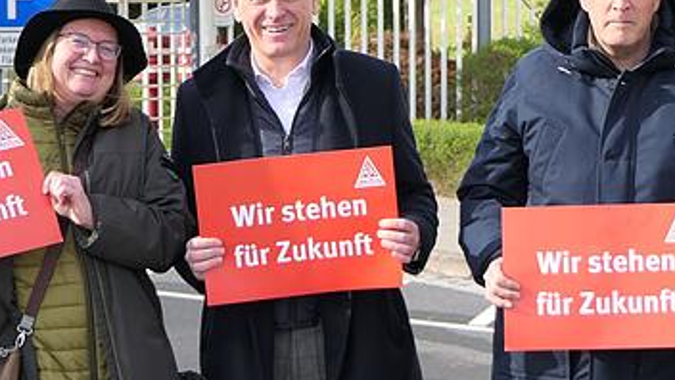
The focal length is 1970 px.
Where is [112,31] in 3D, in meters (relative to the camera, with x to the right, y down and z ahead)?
(-0.56, -0.39, 4.89)

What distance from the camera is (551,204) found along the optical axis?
200 inches

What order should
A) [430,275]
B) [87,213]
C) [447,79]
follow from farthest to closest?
[447,79], [430,275], [87,213]

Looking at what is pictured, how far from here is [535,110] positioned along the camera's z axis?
5112 millimetres

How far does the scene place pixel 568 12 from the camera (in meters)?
5.27

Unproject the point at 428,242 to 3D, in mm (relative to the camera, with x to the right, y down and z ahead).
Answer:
(241, 140, 5231)

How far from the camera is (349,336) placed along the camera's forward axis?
5104 mm

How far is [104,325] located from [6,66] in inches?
467

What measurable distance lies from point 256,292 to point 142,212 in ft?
1.38

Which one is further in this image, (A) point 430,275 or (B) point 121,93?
(A) point 430,275

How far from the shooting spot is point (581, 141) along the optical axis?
5.04 metres

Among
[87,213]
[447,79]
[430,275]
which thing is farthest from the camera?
[447,79]

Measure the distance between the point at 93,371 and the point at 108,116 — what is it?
63 centimetres

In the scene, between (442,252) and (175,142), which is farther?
(442,252)

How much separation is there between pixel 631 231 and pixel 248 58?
42.6 inches

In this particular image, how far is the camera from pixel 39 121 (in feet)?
16.0

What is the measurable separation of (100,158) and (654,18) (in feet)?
4.81

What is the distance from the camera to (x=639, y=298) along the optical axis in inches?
198

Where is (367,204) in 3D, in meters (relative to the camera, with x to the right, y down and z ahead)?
(0.08, 0.04, 5.08)

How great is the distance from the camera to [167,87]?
933 inches

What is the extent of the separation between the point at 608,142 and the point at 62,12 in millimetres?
1410

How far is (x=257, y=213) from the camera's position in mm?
5073

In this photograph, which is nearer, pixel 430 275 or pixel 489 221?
pixel 489 221
